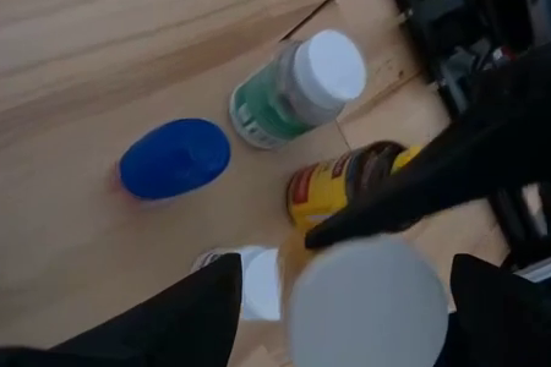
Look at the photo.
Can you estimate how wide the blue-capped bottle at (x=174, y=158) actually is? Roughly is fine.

Roughly 38mm

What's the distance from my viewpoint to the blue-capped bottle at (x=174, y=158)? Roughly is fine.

Roughly 214mm

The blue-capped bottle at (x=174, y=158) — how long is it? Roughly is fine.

Roughly 64mm

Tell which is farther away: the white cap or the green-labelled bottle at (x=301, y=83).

The green-labelled bottle

